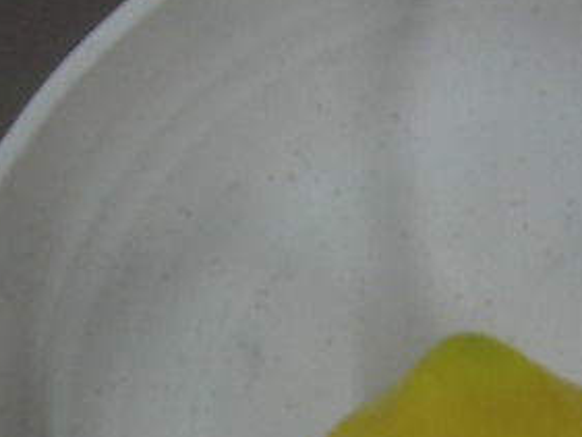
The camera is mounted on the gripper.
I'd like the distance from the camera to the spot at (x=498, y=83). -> ~6.3 in.
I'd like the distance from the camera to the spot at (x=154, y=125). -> ~6.1 in.
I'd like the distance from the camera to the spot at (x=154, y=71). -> ~5.8 in.
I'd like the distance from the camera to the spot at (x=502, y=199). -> ~6.4 in.
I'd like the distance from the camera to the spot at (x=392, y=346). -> ~6.6 in.
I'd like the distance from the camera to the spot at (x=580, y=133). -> ~6.4 in.
